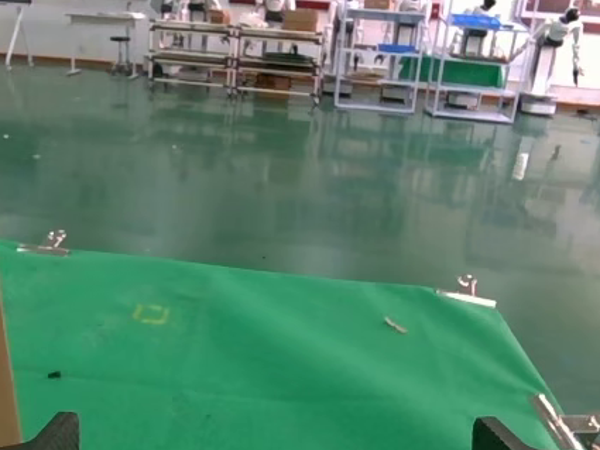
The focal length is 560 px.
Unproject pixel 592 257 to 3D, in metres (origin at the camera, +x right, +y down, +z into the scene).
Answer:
(1.368, 0.148, 2.753)

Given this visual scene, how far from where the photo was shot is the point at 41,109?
13.670 ft

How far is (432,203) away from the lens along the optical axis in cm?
319.9

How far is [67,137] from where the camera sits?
3662 millimetres

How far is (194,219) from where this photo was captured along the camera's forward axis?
2751 mm

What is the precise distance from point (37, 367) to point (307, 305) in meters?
0.333

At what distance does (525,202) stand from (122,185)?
2.324 m

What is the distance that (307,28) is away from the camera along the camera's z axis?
5.298 metres

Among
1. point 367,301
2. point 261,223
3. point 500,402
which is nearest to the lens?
point 500,402

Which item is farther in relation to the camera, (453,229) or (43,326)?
(453,229)

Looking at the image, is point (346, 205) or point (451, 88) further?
point (451, 88)

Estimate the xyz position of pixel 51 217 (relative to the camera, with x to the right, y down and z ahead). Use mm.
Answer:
(-1209, -32, 2587)

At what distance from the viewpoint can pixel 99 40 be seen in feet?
18.424

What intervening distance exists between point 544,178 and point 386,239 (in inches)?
63.21

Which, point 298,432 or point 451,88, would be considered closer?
point 298,432

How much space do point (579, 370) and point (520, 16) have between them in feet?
14.592

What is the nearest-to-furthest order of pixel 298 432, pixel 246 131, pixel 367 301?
pixel 298 432, pixel 367 301, pixel 246 131

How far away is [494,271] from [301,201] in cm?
106.5

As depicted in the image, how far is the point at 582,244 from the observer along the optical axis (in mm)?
2863

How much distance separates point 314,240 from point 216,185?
81.8cm

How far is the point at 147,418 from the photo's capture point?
1.615ft

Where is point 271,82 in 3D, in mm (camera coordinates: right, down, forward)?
(-289, -1445, 5539)

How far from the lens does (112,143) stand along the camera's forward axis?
367.9 cm
